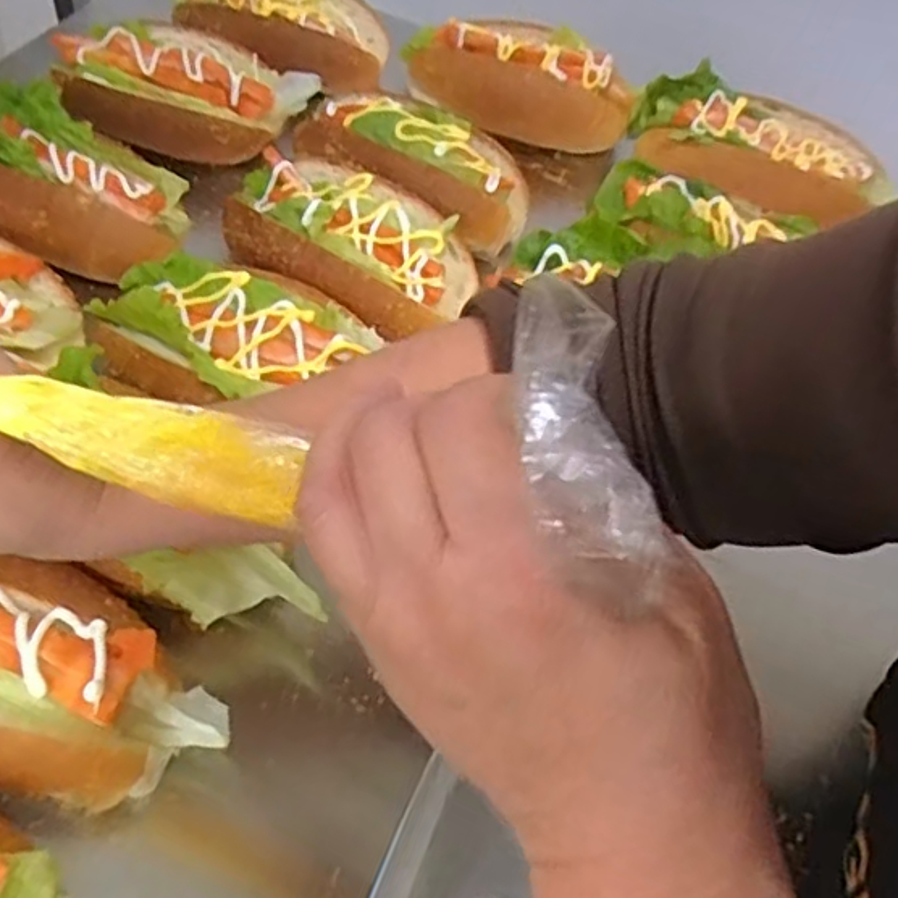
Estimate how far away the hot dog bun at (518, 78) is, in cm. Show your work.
Edges: (403, 58), (633, 103)
Real size: about 17.2 cm
Size in the image = sqrt((633 - 403)^2 + (103 - 58)^2) = 234 px
Focal length: about 900 px
Depth = focal length * real size / size in the image = 900 * 17.2 / 234 = 66.2 cm
